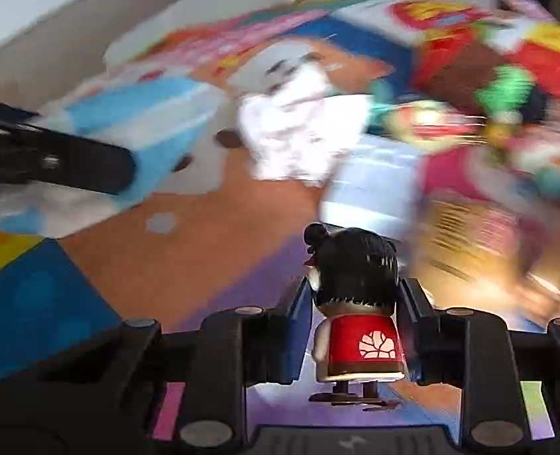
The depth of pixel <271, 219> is 11 in.
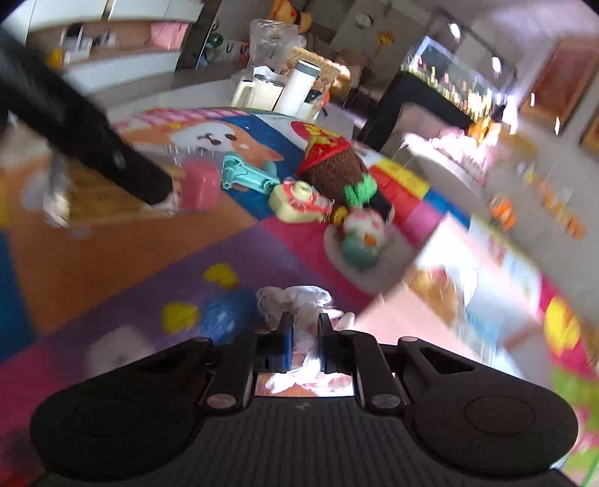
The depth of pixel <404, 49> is 149 in.
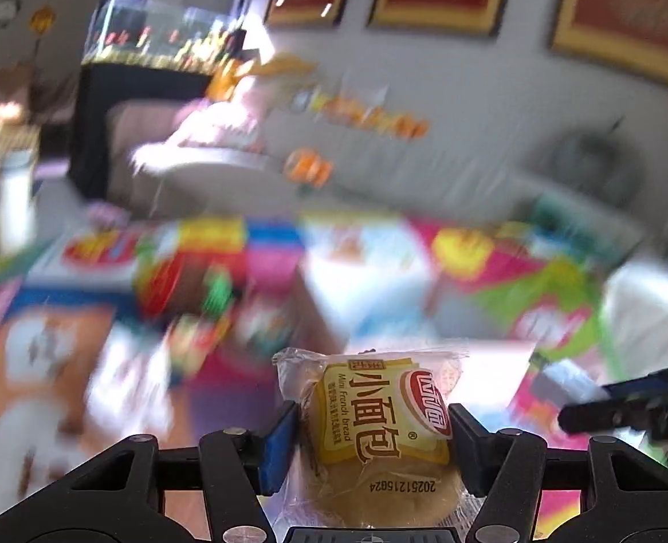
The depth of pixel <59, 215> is 37 in.
